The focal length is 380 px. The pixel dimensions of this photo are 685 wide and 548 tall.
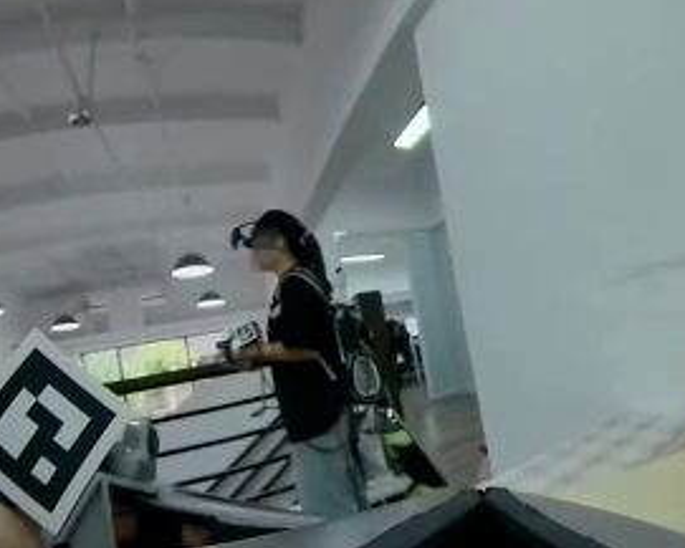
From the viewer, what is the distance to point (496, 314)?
1.009 metres

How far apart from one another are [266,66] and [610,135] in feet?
12.674

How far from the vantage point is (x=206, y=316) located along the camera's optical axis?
5.950 meters

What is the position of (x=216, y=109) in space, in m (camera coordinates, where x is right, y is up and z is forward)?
(-1.437, 1.765, 4.229)

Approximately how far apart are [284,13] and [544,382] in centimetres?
358.9

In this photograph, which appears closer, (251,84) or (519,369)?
(519,369)

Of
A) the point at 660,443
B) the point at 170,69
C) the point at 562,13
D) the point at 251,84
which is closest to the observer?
the point at 660,443

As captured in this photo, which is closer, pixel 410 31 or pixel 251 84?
pixel 410 31

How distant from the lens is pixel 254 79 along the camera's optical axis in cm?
395.0

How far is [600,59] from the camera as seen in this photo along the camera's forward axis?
0.596 metres

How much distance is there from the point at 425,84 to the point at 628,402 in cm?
124.0

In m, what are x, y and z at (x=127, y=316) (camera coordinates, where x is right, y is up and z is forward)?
(-3.265, -0.587, 5.841)

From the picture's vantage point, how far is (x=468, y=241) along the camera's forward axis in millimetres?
1126

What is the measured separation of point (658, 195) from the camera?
0.505 m

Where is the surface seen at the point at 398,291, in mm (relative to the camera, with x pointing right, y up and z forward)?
(707, -226, 4969)

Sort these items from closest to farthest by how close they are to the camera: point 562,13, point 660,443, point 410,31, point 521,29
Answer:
1. point 660,443
2. point 562,13
3. point 521,29
4. point 410,31

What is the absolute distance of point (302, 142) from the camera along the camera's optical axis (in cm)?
333.7

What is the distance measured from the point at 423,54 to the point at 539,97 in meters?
0.700

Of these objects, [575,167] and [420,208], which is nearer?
[575,167]

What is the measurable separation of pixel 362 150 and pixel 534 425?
202.7 centimetres

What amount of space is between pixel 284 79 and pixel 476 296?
12.257 ft

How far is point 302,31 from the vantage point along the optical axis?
3219mm

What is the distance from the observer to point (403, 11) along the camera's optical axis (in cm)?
131.4
